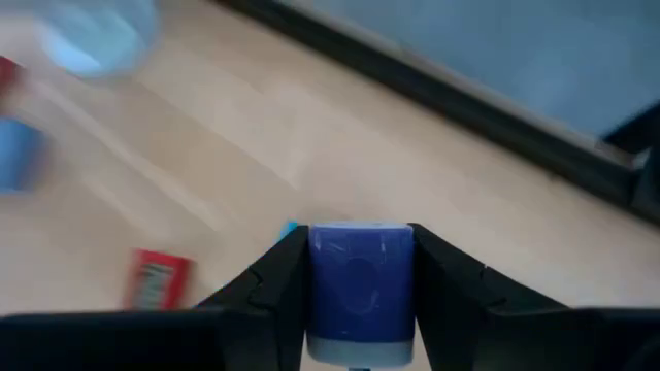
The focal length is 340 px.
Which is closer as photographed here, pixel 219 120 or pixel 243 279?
pixel 243 279

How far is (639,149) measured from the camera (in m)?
0.211

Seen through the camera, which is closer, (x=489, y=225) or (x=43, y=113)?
(x=489, y=225)

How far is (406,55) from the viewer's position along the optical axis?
25.9 centimetres

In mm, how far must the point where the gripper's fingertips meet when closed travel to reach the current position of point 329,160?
147

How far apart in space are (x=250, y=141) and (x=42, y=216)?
18.2 centimetres

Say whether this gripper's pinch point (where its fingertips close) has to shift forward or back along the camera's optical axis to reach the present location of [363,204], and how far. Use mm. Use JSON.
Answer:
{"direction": "forward", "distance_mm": 129}

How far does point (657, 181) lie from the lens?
198 mm

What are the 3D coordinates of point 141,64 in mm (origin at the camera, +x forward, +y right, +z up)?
(298, -168, 108)

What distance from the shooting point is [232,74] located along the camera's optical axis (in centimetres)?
28.4

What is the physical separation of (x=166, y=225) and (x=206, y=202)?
1.38 inches

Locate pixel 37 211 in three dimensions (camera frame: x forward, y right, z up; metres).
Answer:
(0.272, -0.239, -0.022)

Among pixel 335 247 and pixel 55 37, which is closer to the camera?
pixel 335 247

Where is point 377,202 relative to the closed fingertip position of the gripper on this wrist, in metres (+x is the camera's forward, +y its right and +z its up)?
(0.128, 0.024, 0.006)

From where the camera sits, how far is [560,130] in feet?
0.736

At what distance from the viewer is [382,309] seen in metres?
0.081

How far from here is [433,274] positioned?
79 mm

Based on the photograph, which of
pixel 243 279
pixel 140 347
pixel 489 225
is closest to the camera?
pixel 140 347

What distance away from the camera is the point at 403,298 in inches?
3.23

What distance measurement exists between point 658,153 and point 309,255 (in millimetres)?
240

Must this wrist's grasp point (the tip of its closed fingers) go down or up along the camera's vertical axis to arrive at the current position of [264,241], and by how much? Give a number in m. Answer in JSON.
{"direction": "down", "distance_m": 0.022}

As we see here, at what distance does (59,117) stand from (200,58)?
13.8 centimetres

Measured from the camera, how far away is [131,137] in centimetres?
28.0

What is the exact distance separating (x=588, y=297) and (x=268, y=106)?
256 mm

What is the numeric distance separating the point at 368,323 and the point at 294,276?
2.2 cm

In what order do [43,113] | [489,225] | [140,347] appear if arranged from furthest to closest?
[43,113]
[489,225]
[140,347]

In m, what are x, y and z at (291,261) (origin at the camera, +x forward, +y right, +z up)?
(0.078, -0.009, -0.018)
